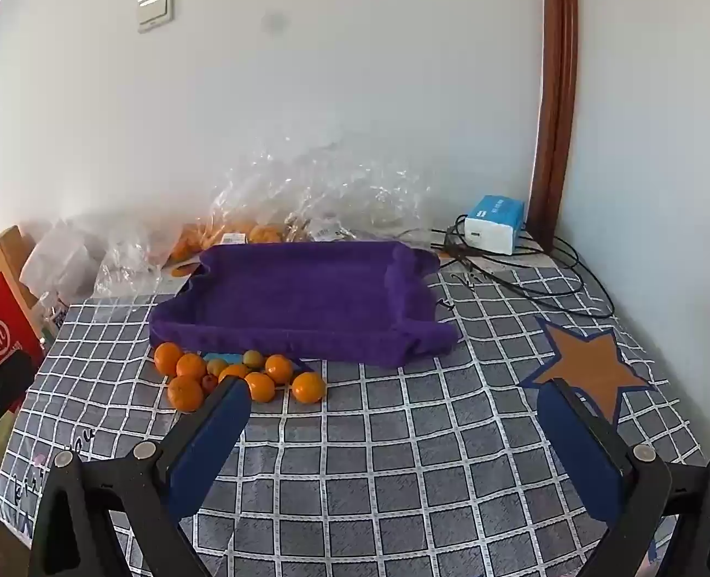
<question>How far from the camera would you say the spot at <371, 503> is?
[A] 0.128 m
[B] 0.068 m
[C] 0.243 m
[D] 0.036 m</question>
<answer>C</answer>
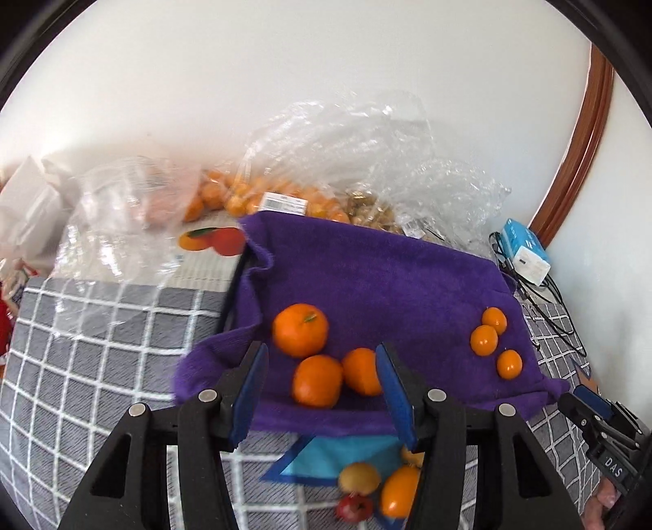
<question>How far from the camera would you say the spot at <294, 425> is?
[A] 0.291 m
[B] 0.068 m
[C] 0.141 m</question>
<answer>C</answer>
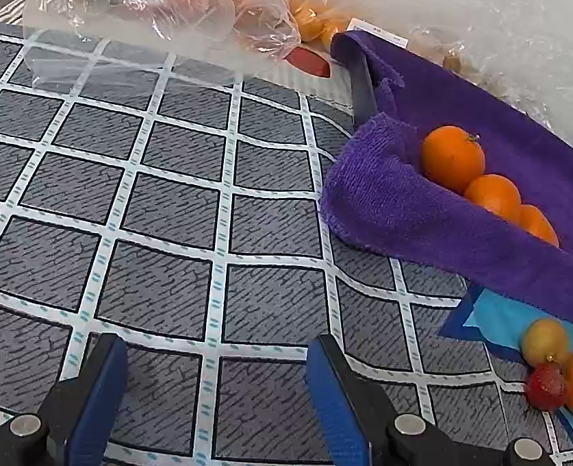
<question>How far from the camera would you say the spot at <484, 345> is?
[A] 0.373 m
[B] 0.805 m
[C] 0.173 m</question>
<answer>C</answer>
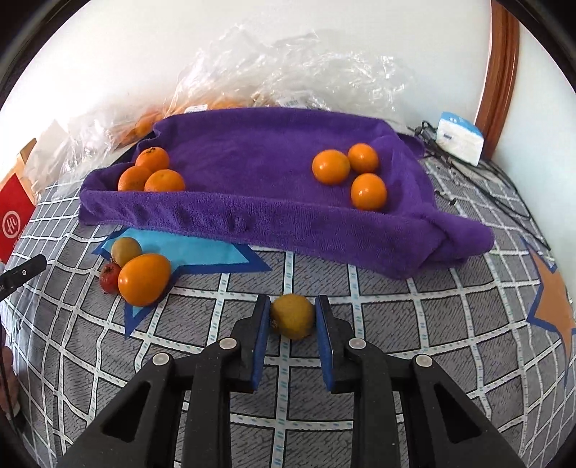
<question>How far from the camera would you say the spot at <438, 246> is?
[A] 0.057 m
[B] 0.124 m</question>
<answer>B</answer>
